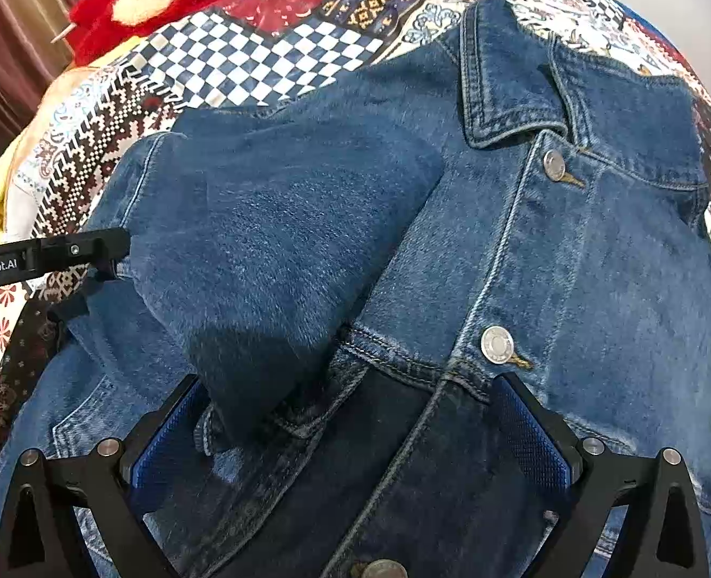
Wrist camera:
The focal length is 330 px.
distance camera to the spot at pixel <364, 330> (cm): 12.9
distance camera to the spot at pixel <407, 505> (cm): 9.7
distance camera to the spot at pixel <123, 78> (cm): 20.5
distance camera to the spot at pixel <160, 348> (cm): 12.8
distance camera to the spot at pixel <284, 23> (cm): 23.2
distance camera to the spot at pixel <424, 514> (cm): 9.5
